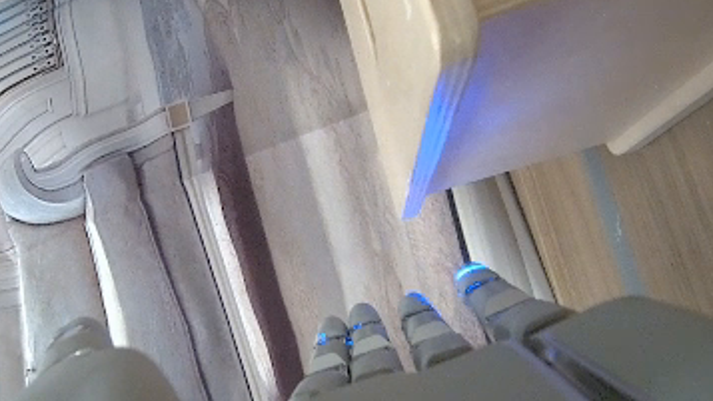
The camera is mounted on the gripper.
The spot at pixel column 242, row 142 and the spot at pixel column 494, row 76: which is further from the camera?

the spot at pixel column 242, row 142

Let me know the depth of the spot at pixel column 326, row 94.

approx. 43.4 cm

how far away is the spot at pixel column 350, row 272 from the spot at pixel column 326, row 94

approx. 15.4 cm

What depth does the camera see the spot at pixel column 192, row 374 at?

approx. 43.9 cm

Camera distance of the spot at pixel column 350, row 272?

approx. 41.2 cm

